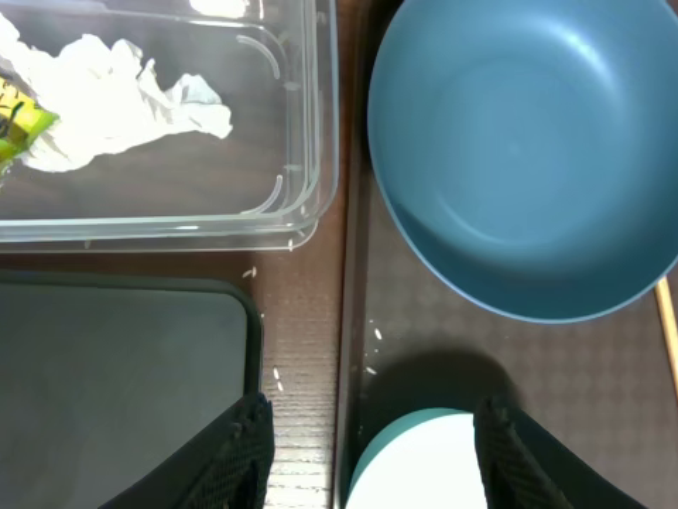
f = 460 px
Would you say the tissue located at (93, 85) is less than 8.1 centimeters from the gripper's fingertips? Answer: No
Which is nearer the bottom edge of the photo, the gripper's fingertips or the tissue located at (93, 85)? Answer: The gripper's fingertips
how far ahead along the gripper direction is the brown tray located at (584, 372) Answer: 16.3 centimeters
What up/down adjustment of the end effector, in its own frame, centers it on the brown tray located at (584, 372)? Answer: 12.7 centimeters down
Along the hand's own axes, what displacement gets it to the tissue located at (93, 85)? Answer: 12.6 centimeters left, 5.1 centimeters up and 14.8 centimeters forward
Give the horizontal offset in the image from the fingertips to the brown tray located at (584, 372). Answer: 13.8 centimeters right
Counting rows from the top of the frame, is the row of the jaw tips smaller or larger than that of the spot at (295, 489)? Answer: Smaller
